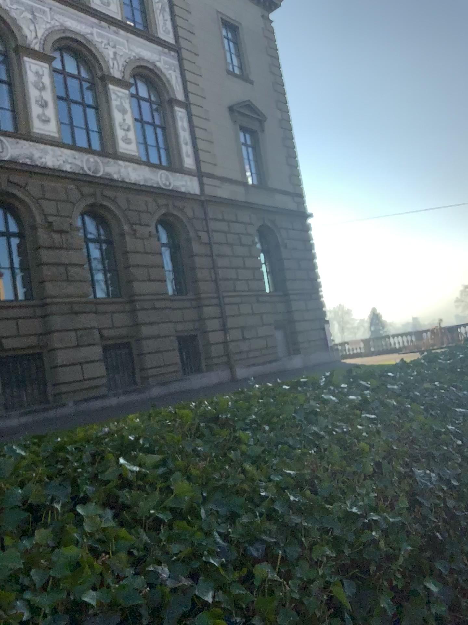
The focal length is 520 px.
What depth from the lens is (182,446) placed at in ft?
4.85

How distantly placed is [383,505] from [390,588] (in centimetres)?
23

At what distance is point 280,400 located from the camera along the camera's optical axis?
2.08 m

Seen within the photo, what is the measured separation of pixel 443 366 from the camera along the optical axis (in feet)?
10.3

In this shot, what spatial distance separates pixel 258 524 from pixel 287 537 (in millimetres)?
76

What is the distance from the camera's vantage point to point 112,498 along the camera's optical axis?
1.20 metres

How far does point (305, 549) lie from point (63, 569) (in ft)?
1.81

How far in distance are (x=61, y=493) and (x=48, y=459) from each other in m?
0.16

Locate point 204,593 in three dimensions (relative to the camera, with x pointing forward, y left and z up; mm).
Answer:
(994, 53, -546)

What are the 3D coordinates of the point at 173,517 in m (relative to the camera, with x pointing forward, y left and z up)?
(1.23, 0.14, -0.50)

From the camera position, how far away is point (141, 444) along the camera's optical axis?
1503mm

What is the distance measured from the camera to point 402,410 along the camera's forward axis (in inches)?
89.1

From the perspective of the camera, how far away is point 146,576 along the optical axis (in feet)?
3.19

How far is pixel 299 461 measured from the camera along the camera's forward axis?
1.56 m

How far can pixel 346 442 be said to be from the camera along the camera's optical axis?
181cm

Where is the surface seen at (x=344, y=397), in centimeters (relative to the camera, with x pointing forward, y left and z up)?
(223, -47, -39)
